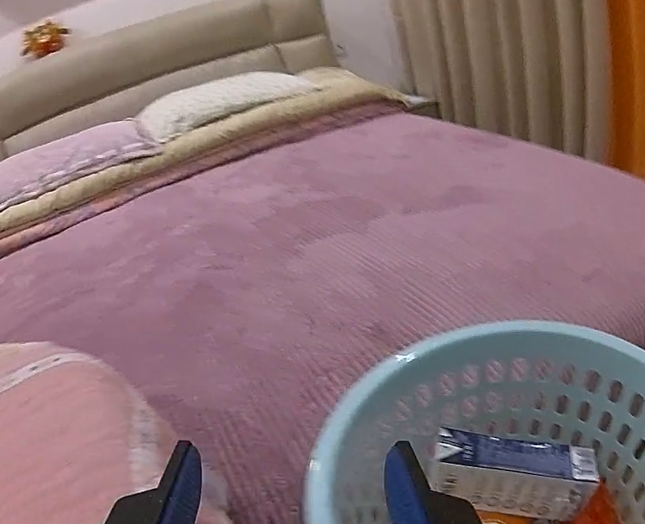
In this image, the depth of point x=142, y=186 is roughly 4.9 feet.
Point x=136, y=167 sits 4.9 feet from the camera.
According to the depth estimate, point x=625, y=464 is 1.0 feet from the camera.
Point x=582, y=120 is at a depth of 5.2 feet.
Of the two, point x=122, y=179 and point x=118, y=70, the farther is point x=118, y=70.
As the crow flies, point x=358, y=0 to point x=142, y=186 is 5.4 feet.
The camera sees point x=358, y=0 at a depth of 7.7 feet.
